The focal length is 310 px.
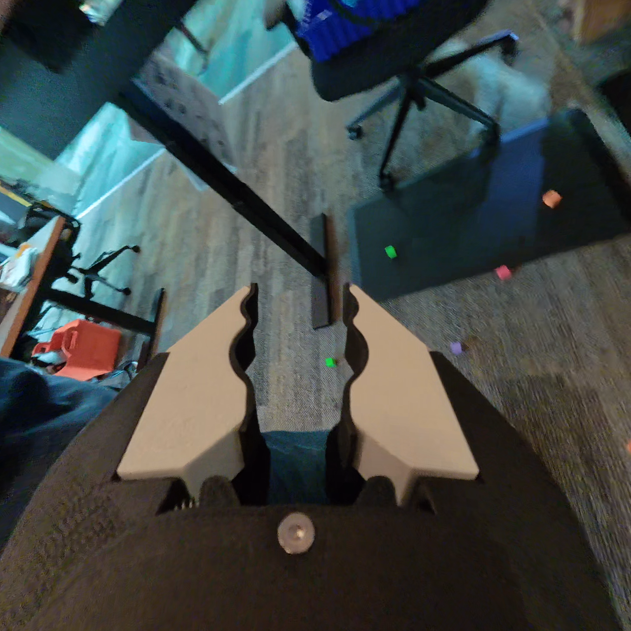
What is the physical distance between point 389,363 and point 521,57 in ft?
5.411

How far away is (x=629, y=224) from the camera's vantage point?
0.852 meters

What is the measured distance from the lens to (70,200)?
3.672 meters

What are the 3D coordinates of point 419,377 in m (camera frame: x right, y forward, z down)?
(0.028, 0.085, 0.017)

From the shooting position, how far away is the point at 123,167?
3310mm

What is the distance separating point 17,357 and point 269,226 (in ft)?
4.399

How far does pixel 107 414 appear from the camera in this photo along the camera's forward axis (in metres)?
0.070

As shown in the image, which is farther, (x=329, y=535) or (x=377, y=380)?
(x=377, y=380)

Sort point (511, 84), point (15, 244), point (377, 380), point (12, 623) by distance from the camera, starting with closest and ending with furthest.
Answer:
point (12, 623), point (377, 380), point (511, 84), point (15, 244)

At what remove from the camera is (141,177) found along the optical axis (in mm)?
2944

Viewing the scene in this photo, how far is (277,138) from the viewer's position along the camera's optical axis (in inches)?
74.81

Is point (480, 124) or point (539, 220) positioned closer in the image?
point (539, 220)

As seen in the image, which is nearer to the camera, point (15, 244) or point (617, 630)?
point (617, 630)

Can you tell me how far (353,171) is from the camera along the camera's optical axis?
1460 mm

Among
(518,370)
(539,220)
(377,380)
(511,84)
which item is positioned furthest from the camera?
(511,84)

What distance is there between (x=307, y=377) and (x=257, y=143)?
5.251 ft

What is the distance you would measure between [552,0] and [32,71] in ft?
5.688

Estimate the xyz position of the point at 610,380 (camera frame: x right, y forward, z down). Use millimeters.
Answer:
(690, 770, 155)

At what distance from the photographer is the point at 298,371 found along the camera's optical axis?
1.238 meters

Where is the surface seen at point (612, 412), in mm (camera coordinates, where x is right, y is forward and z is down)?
(676, 748, 223)

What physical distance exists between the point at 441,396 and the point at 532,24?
178.2 centimetres

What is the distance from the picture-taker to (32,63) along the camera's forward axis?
13.75 inches

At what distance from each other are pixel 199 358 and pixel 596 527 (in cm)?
98.6
